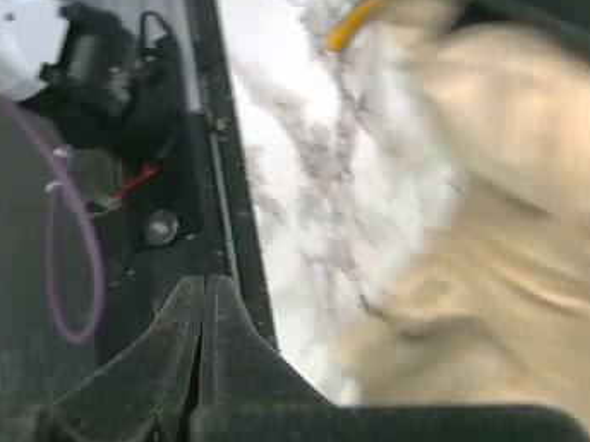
Need the closer of pixel (434, 101) and pixel (0, 149) to the camera. Tell me briefly. -> Closer: pixel (434, 101)
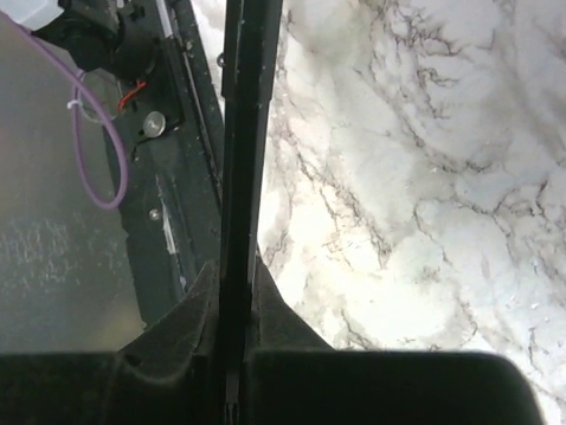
Need the closer of pixel (167, 343) and pixel (334, 330) to the camera. Tell me briefly. -> Closer: pixel (167, 343)
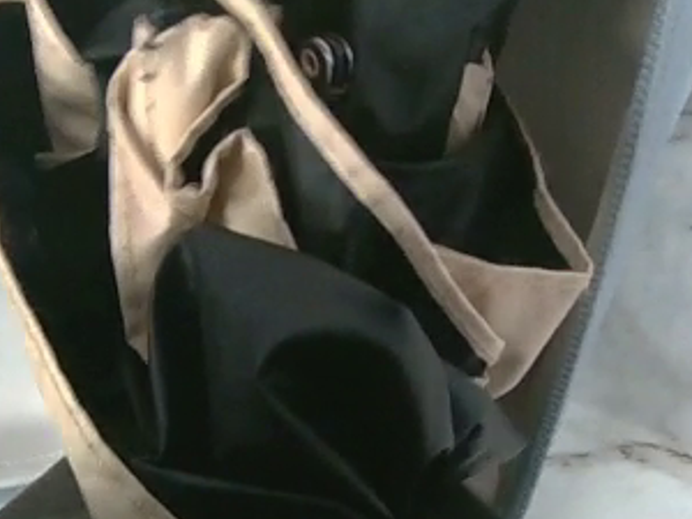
Need the closer of pixel (301, 471) and pixel (487, 183) to the camera. Tell me briefly. -> Closer: pixel (301, 471)
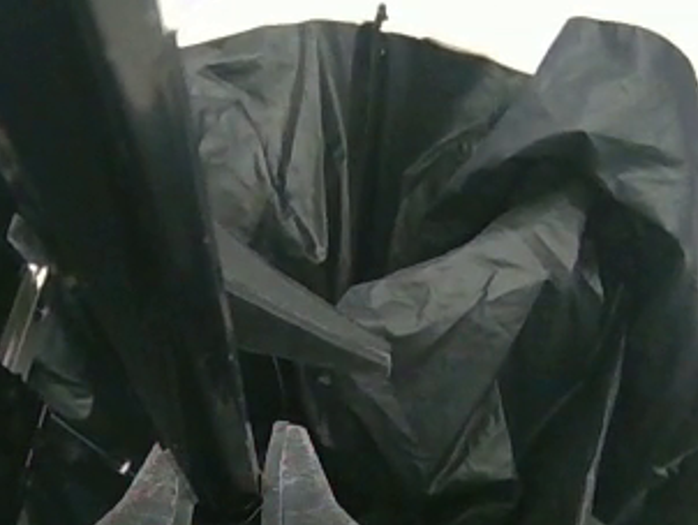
Need the closer of pixel (121, 119) and pixel (417, 318) to the camera. Tell me briefly. -> Closer: pixel (121, 119)
